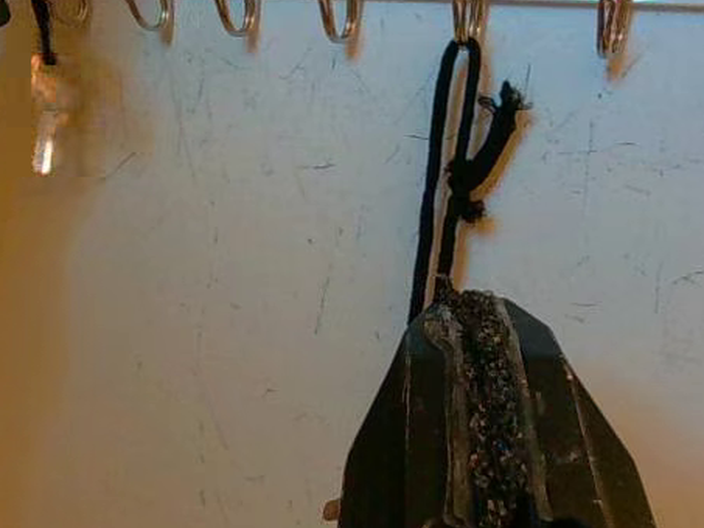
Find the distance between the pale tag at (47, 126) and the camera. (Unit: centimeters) 24.5
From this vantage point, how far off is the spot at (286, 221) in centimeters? 19.3
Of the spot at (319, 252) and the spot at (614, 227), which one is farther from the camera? spot at (319, 252)
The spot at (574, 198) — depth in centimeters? 14.3
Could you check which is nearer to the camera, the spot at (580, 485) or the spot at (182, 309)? spot at (580, 485)
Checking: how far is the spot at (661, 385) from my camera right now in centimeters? 13.5
